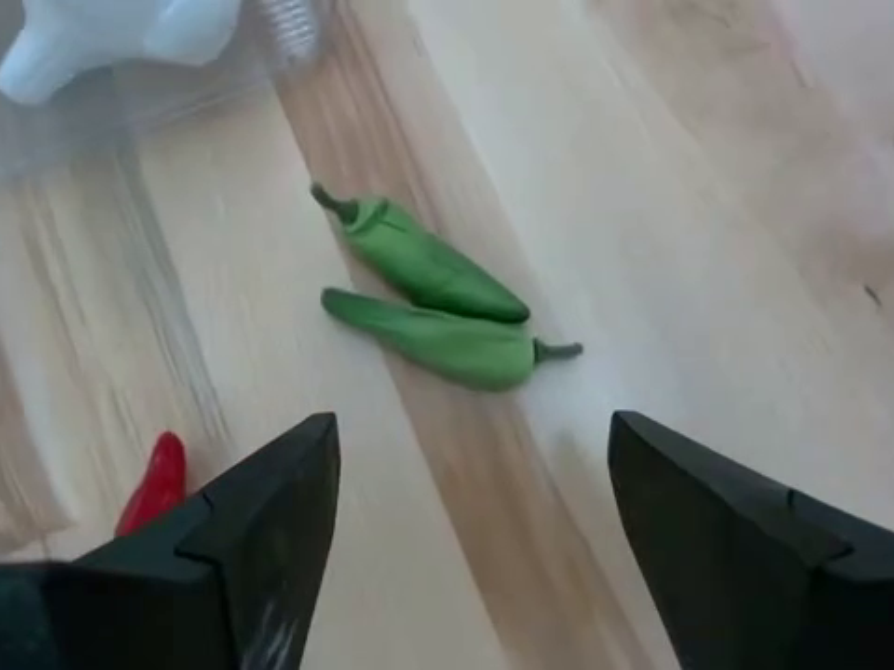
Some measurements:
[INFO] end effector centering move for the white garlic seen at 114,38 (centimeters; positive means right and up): [-8.7, 7.3]
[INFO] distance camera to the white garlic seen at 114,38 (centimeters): 15.0
